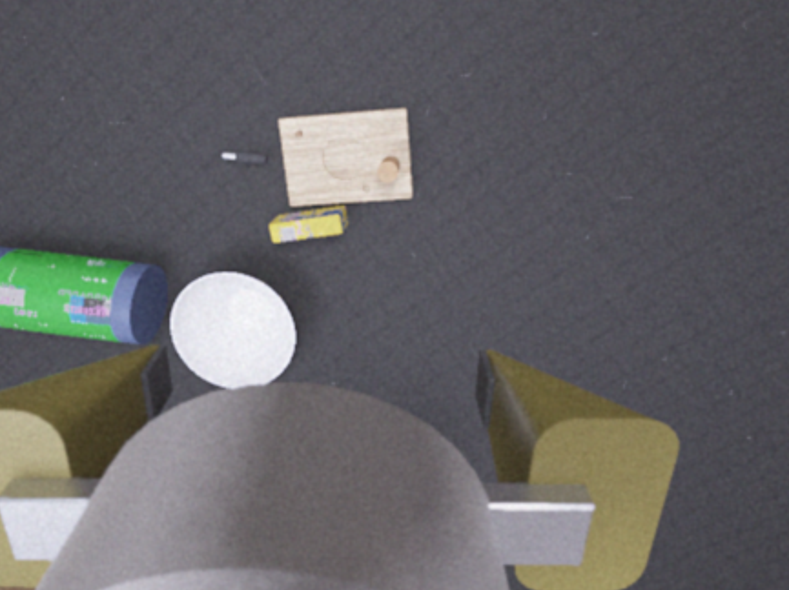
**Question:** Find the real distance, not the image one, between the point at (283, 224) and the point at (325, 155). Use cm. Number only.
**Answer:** 6.1

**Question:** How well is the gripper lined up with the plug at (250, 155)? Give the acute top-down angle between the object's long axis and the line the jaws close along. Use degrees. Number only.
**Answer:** 4

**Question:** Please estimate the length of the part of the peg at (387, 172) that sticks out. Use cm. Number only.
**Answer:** 3.3

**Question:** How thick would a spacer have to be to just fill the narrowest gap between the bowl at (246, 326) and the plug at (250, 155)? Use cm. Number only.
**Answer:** 8.4

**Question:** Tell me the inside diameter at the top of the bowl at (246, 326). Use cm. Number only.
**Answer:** 9.4

